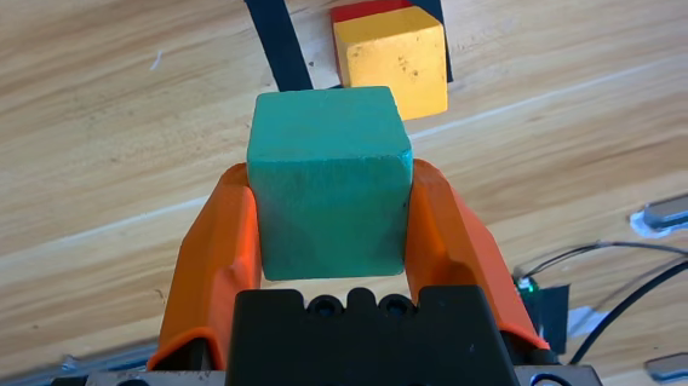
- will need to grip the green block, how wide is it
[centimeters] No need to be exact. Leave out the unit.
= 4
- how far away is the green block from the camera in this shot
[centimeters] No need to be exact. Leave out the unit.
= 12
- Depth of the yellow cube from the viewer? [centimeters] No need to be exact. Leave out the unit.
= 19
